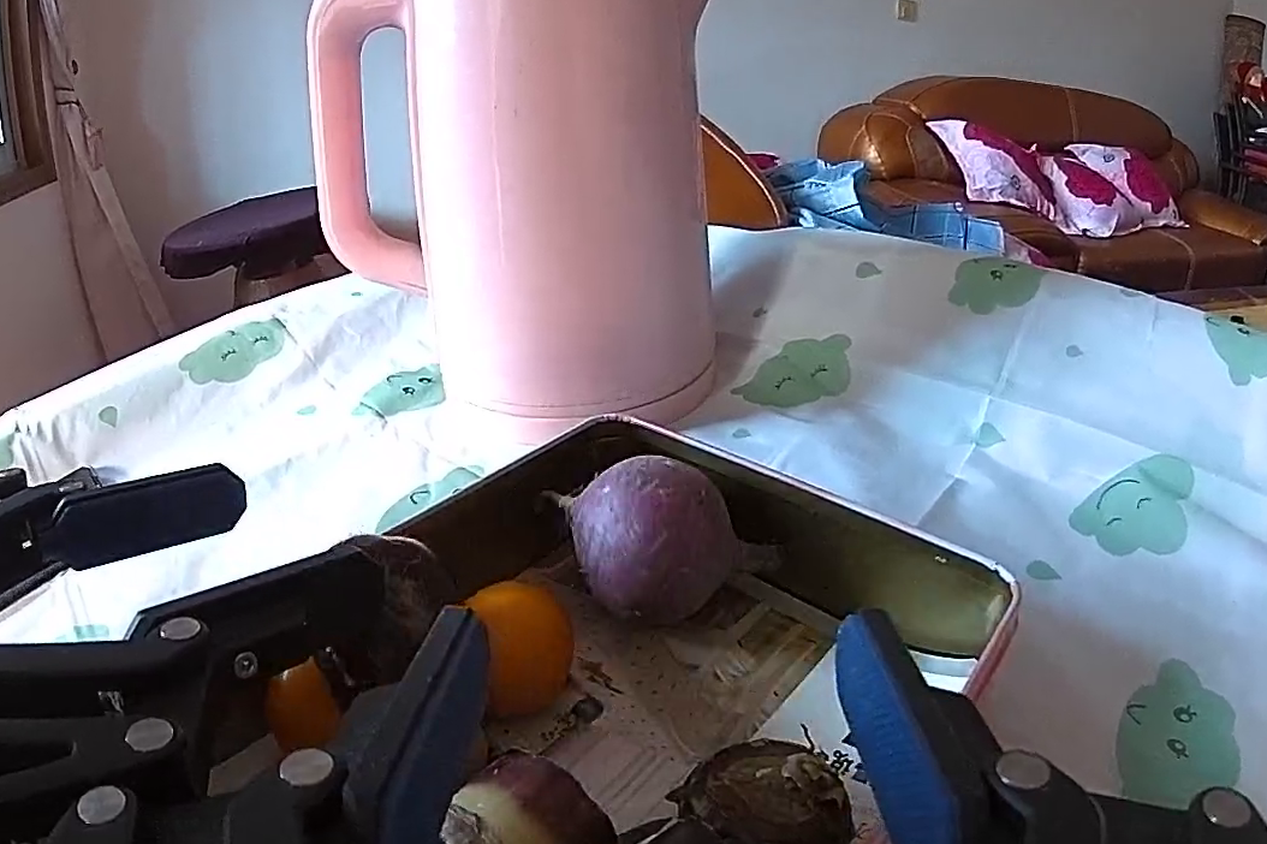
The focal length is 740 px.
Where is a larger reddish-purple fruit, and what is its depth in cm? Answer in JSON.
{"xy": [653, 539], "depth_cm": 19.7}
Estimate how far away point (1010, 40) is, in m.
2.565
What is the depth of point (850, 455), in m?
0.304
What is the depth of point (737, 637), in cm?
21.7
